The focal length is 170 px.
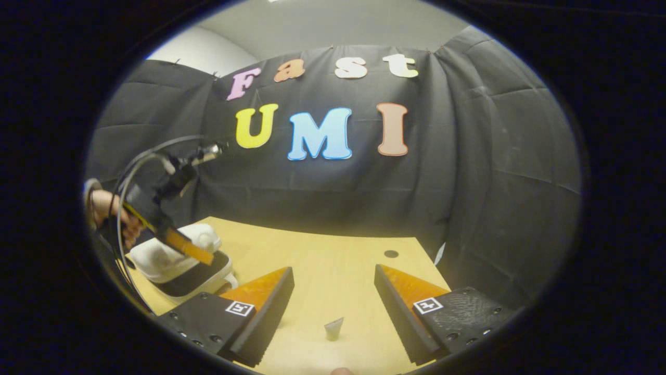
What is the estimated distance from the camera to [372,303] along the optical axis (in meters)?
0.327

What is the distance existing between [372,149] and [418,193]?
1.006ft

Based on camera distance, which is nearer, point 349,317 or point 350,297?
point 349,317

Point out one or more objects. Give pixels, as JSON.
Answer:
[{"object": "suitcase", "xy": [171, 258]}]

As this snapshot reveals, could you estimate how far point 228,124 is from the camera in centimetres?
77.6

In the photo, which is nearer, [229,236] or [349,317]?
[349,317]

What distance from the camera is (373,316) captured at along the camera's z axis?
28.5cm

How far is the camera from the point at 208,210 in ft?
3.134

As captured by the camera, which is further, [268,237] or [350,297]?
[268,237]

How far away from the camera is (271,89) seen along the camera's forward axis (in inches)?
27.63

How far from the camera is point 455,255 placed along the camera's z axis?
65.1 cm

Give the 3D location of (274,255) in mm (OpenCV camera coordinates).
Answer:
(-184, 194, 525)

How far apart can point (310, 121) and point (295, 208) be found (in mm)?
481

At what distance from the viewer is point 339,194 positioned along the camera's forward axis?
0.776 m

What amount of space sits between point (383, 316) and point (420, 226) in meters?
0.587

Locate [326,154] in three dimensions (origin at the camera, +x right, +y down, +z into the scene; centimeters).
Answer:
(-1.8, -25.0, 74.6)

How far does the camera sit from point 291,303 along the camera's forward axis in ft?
1.066

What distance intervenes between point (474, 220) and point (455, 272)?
321 mm
